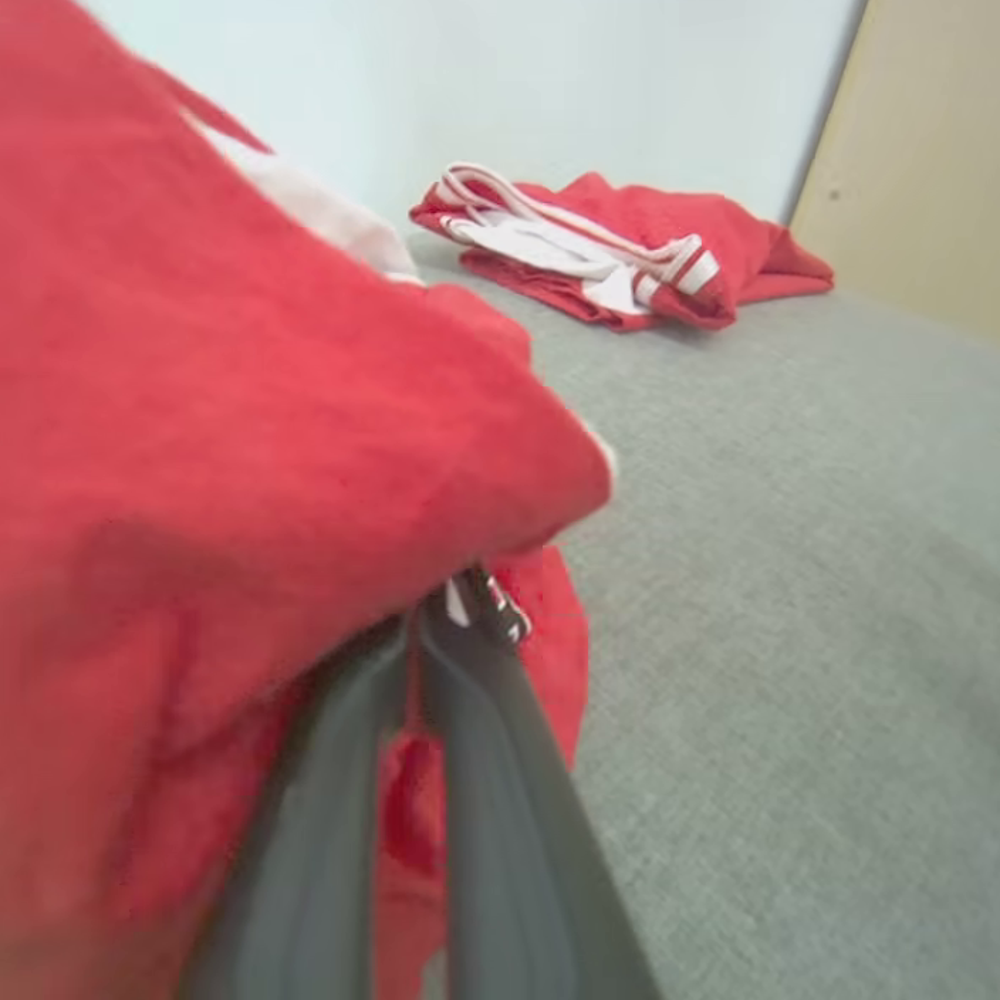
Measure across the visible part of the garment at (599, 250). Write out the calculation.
True size ≈ 24.9 cm
Opposite edges: (413, 218), (827, 290)
Size in the image = √((827 − 413)² + (290 − 218)²) = 420 px
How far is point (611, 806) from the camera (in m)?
0.141
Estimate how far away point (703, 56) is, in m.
0.779
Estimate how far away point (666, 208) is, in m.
0.360
